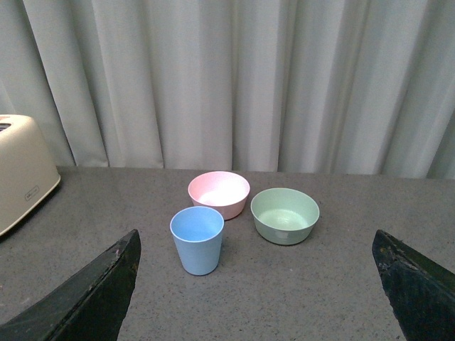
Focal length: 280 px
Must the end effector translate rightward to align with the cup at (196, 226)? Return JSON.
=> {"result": false}
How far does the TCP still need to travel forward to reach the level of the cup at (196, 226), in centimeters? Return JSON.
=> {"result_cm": 27.2}
